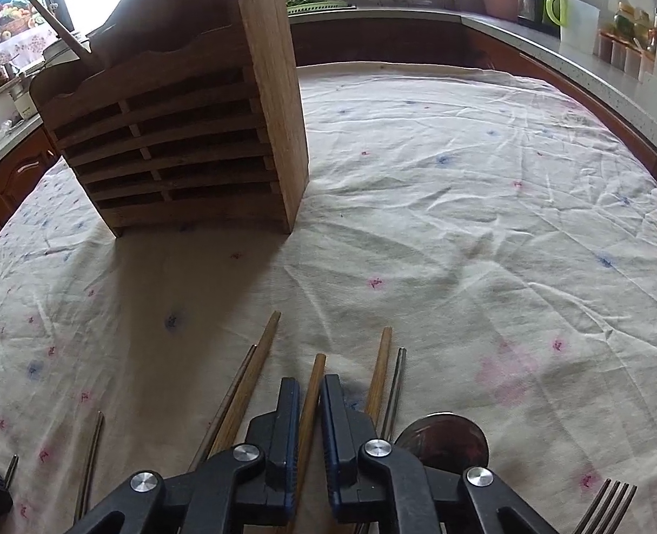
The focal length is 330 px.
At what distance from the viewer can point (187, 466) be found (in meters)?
0.104

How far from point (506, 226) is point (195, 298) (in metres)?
0.178

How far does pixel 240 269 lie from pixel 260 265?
0.011m

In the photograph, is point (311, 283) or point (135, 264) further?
point (135, 264)

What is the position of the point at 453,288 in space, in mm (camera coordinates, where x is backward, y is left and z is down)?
(-151, -60, 9)

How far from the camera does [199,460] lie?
0.105 m

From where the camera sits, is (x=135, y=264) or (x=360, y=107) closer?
(x=135, y=264)

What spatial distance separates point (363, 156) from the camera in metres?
0.237

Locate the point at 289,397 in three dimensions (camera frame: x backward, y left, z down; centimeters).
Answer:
(-10.2, 1.2, 4.2)

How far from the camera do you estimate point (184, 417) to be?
11.8cm

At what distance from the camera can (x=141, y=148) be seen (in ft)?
0.502

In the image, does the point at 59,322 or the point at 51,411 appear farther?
the point at 59,322

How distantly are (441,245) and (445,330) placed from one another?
52 mm

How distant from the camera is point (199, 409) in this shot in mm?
120

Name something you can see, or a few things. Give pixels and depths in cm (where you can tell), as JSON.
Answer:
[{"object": "wooden chopstick", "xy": [312, 380]}, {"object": "table", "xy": [461, 201], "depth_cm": 19.3}]

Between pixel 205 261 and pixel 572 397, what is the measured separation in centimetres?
19.7

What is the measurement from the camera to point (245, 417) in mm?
117

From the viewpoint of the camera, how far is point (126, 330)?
0.493ft
